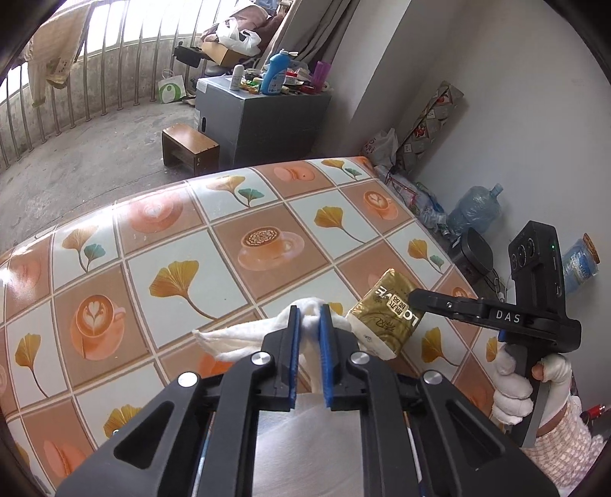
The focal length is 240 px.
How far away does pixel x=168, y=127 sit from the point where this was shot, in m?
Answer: 1.115
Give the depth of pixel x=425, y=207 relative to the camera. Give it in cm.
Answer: 123.5
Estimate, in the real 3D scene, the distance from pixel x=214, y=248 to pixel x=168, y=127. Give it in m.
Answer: 1.419
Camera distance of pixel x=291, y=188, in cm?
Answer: 30.3
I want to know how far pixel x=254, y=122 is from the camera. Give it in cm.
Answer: 76.8
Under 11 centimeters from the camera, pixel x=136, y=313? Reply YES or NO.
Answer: NO
